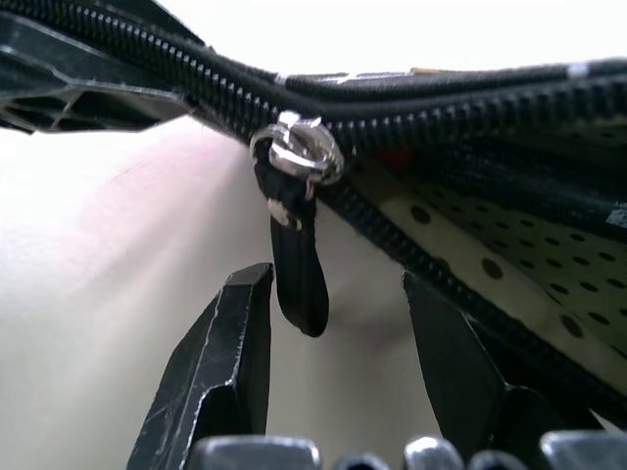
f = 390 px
How far is pixel (106,191) from me, looking through this camera in mm?

161 mm

distance camera pixel (322,118)
Use mm.

62 mm

How far does pixel (443,409) lie from the point of view of this shot in mm?

77 mm

Can you tell me whether pixel (198,103) or pixel (317,307) is closer to the camera?

pixel (198,103)

